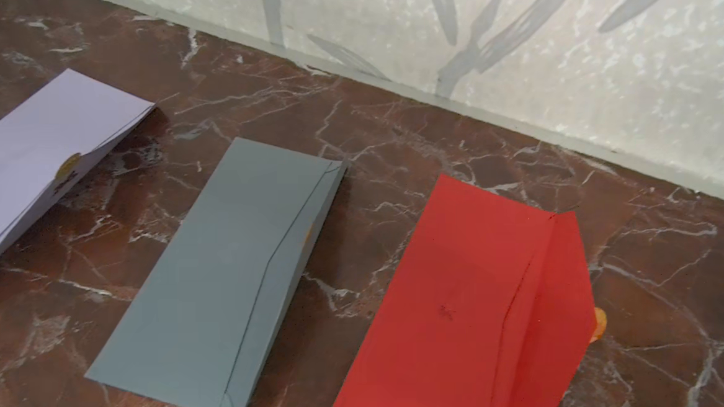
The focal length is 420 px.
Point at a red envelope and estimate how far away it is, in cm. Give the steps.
Location: (463, 370)
Opposite edges: (388, 288), (573, 374)
Apparent size = √((573 − 388)² + (374 − 288)²) = 204 px
Real size ≈ 14.4 cm
Depth = focal length × real size ÷ apparent size = 420 × 14.4 ÷ 204 = 29.6 cm
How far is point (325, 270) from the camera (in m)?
0.333
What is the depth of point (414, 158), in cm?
39.6
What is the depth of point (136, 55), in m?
0.440
